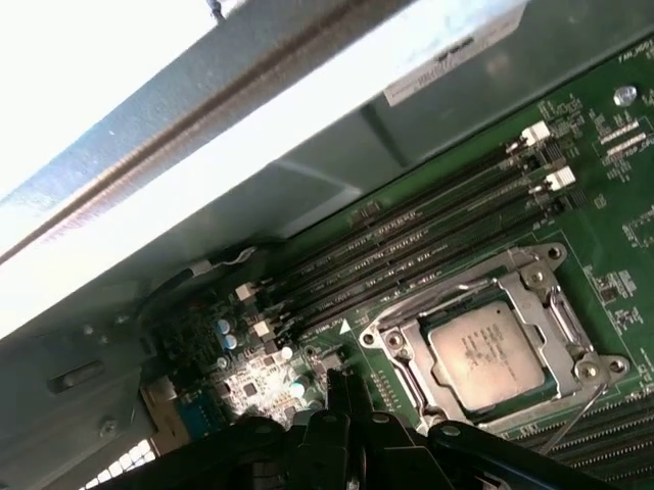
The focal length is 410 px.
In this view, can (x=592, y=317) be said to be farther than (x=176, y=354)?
No

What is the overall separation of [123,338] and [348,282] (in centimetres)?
11.0

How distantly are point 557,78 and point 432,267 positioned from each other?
0.315 ft

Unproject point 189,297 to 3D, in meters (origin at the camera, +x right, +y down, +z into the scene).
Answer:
(-0.078, 0.026, 0.232)

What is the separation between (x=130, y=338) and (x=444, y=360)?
14.8 centimetres

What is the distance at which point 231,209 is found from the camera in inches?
5.16

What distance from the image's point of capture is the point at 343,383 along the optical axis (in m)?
0.146

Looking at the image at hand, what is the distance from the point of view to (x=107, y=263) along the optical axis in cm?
6.1

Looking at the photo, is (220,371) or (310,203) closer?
(310,203)

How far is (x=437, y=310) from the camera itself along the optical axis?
191 millimetres

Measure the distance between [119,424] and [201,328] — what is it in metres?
0.066

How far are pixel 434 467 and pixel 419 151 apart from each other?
11.9 centimetres

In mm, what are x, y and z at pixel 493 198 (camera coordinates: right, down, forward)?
(76, -25, 183)

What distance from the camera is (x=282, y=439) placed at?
0.354 ft

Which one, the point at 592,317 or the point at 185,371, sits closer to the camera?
the point at 592,317

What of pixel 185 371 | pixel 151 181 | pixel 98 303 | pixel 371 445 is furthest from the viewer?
pixel 185 371

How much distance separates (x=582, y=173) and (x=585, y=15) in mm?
88

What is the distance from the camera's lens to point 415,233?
0.638 ft

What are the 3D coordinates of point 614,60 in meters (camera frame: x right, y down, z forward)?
(0.122, -0.081, 0.168)

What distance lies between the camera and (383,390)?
207 millimetres

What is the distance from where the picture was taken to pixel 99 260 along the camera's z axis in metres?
0.062

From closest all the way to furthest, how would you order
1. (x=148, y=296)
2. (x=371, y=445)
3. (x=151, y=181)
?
(x=151, y=181), (x=371, y=445), (x=148, y=296)

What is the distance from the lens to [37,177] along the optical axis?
0.062 meters
